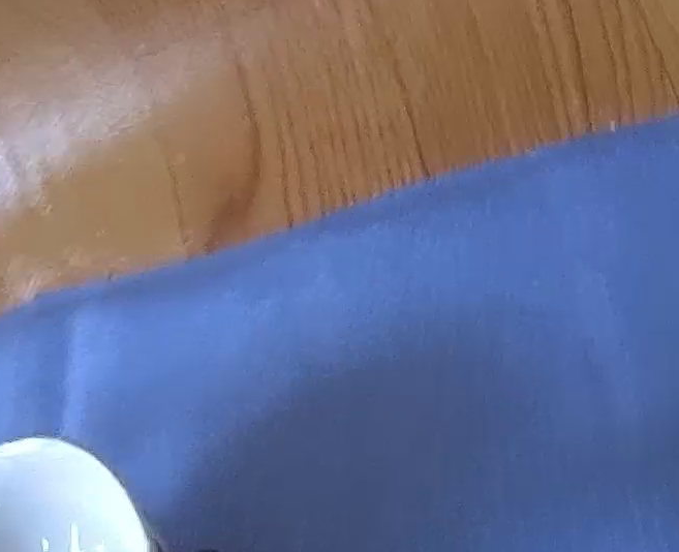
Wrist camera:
- the spot at pixel (629,255) further than 11cm from cam
- Yep
- Give me the depth of the spot at pixel (606,339). No need to be exact.
- The image puts the spot at pixel (606,339) at a depth of 19cm.
- How far is the spot at pixel (147,303) from where the picture was taken? No need to be exact.
- Seen from the camera, the spot at pixel (147,303) lies at a depth of 26cm.
- Depth reading at the spot at pixel (361,123)? No need to be exact.
- Along the camera's viewing axis, the spot at pixel (361,123) is 27cm out.
- 40cm — is the spot at pixel (474,143) closer than that to the camera?
- Yep
- Distance of the spot at pixel (394,434) from the lens? No need to be exact.
- Looking through the camera, the spot at pixel (394,434) is about 19cm away.
- The spot at pixel (675,483) is less than 30cm from camera, true?
- Yep
